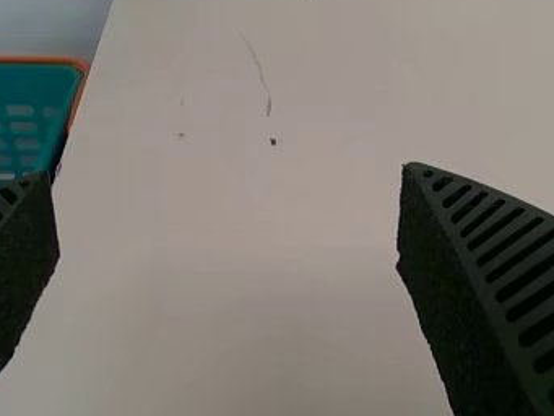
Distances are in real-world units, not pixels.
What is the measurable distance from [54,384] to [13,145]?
35.3cm

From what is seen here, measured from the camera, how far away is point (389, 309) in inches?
12.51

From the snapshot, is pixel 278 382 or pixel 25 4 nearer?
pixel 278 382

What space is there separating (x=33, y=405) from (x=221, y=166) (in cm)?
16.8

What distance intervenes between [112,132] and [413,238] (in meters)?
0.304

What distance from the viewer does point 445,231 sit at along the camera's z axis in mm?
108

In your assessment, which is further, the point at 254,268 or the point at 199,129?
the point at 199,129

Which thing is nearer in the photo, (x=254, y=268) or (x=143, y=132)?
(x=254, y=268)

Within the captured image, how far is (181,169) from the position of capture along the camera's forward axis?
37.7cm

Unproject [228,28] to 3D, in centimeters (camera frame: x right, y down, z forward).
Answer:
(-3.8, -14.0, 48.7)

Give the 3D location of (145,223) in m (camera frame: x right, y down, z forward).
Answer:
(-0.072, 0.008, 0.348)

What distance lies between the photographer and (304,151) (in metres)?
0.393

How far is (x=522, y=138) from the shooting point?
411 mm

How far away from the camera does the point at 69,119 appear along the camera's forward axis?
442 millimetres

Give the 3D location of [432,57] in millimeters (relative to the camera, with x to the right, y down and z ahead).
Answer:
(117, -113, 469)

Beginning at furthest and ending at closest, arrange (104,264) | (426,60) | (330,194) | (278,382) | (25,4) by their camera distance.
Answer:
1. (25,4)
2. (426,60)
3. (330,194)
4. (104,264)
5. (278,382)

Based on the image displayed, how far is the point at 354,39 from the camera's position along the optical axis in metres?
0.482

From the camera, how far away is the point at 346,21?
1.636ft

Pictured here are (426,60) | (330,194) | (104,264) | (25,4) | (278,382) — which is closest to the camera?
(278,382)

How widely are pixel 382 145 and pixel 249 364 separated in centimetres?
17.3

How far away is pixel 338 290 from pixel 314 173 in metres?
0.085

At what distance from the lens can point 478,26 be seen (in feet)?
1.651

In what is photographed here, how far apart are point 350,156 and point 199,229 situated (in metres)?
0.107
